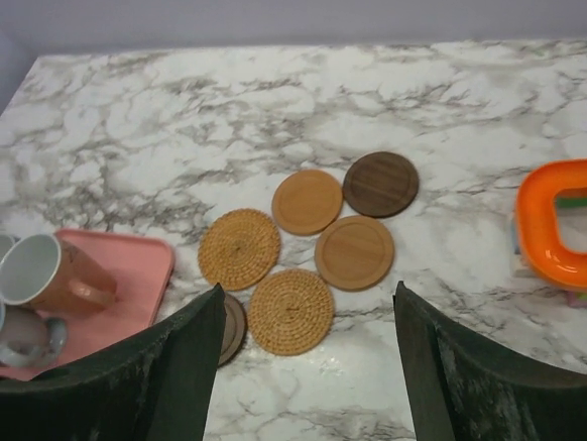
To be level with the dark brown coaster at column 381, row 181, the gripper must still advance 281 millimetres.
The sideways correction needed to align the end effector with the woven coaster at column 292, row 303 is 29 millimetres left.
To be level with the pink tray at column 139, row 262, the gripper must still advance 233 millimetres.
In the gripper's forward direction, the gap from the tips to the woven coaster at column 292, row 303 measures 152 millimetres.
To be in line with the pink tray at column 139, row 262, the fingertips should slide 234 millimetres left.
